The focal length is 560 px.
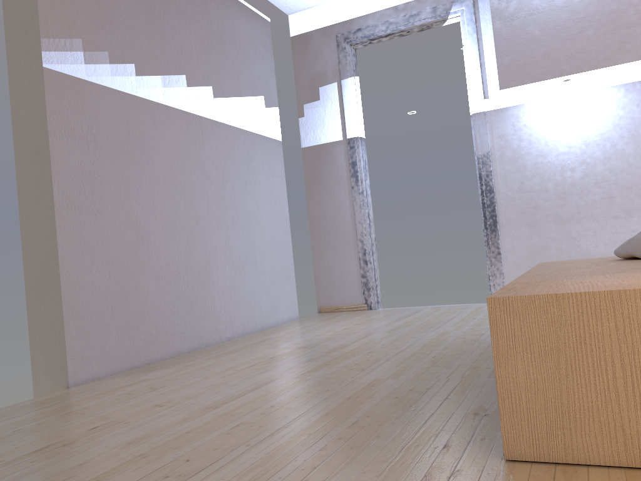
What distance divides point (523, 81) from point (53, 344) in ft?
9.87

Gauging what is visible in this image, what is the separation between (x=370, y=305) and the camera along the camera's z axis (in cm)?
415

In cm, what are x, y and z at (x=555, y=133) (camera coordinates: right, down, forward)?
(153, -70, 361)

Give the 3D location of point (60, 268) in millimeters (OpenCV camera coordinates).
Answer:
(-1054, 115, 2249)

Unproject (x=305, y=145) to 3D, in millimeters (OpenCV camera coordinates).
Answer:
(-116, -748, 4380)

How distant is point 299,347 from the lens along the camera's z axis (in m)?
2.68

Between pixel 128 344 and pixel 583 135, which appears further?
pixel 583 135

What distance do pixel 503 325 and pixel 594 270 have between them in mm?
645

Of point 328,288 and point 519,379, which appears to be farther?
point 328,288

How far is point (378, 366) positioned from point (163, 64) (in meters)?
1.98

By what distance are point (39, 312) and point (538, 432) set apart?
202cm

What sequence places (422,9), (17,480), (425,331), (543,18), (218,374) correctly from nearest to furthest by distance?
(17,480) → (218,374) → (425,331) → (543,18) → (422,9)

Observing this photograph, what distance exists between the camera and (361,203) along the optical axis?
4.18 m

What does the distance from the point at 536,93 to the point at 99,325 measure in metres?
3.00

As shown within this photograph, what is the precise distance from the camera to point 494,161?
12.4ft

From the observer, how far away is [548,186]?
143 inches

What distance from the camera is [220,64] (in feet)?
11.4

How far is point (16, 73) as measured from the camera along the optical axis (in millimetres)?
2346

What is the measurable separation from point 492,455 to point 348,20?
377 centimetres

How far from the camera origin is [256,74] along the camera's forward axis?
3.86 metres

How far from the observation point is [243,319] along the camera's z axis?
11.1 ft

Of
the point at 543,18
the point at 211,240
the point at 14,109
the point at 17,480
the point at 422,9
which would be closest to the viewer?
the point at 17,480

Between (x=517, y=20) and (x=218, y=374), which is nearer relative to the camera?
(x=218, y=374)
